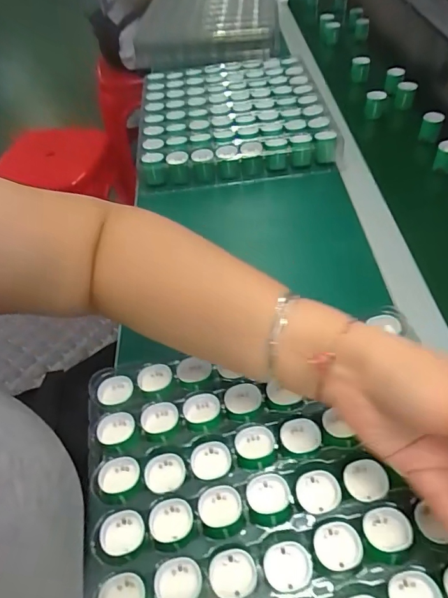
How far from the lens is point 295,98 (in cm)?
71.9

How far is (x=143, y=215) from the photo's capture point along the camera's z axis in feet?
1.149

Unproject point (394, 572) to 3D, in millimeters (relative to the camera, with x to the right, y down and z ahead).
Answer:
(109, 174, 283)

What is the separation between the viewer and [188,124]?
2.235ft

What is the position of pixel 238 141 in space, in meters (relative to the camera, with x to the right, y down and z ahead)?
(0.021, -0.229, 0.642)

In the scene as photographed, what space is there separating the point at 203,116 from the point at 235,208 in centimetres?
18.7

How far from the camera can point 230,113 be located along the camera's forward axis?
2.308 ft

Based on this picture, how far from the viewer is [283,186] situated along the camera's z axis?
2.010ft

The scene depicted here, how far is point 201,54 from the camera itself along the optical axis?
92.0 centimetres

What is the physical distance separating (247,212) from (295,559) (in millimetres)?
430

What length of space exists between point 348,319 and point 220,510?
0.173 m

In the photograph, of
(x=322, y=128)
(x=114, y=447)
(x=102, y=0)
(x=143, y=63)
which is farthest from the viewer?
(x=102, y=0)

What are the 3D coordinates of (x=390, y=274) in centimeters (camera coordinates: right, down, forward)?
(20.0, -3.0, 53.2)

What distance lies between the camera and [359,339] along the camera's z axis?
26.6cm

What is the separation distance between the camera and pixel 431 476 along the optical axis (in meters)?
0.257

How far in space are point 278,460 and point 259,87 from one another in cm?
62.8

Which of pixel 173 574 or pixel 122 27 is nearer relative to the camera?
pixel 173 574

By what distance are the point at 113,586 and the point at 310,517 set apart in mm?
140

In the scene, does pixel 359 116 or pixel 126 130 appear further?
pixel 126 130

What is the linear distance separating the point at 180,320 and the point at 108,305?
60 mm

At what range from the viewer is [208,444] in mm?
352

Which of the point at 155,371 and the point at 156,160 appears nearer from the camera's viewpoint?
the point at 155,371

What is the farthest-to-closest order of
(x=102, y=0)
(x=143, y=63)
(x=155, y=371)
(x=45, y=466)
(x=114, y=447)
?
(x=102, y=0) > (x=143, y=63) > (x=155, y=371) > (x=114, y=447) > (x=45, y=466)
